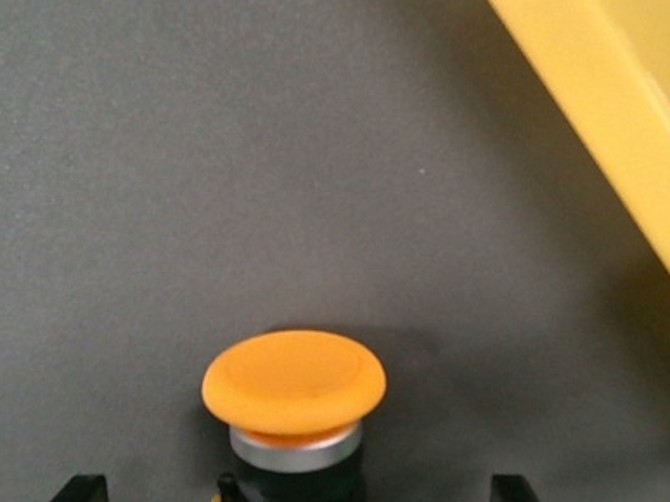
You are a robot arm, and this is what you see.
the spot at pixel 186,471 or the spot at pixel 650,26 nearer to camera The spot at pixel 650,26
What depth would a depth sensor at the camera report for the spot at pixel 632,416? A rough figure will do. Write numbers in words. Seventeen centimetres
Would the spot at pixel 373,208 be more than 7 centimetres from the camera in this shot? Yes
